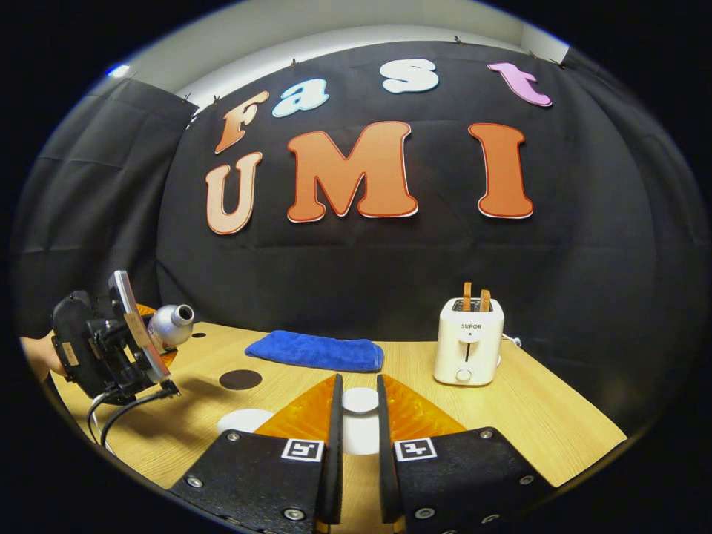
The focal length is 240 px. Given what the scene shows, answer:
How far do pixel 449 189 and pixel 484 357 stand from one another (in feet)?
1.32

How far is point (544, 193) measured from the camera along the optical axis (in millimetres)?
392

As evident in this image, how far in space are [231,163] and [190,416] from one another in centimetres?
87.4

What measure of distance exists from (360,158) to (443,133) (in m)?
0.23

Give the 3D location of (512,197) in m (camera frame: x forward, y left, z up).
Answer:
(0.424, -0.353, 0.180)

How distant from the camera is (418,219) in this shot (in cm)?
51.9

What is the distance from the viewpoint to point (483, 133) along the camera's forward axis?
0.42 m

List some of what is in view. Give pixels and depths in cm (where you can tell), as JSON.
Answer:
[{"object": "white teacup lid", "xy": [360, 400]}, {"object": "white toaster", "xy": [468, 341], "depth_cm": 31.5}, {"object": "bottle", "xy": [170, 326], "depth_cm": 21.8}, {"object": "folded blue cloth", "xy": [315, 351], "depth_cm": 50.9}, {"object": "wooden table", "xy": [547, 415]}]

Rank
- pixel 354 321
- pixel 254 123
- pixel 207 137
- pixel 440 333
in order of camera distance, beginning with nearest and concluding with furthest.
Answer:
pixel 440 333, pixel 354 321, pixel 254 123, pixel 207 137

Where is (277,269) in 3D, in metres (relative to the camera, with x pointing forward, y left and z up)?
(0.655, 0.226, -0.008)

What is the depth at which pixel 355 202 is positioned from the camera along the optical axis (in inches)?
22.18

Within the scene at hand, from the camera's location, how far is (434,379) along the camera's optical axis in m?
0.38

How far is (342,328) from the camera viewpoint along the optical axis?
0.62 metres

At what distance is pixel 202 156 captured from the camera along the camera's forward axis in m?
0.77

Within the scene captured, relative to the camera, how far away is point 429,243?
52.1 centimetres

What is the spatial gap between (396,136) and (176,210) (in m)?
0.97

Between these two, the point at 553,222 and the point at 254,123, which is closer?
the point at 553,222

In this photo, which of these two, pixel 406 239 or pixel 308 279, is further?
pixel 308 279
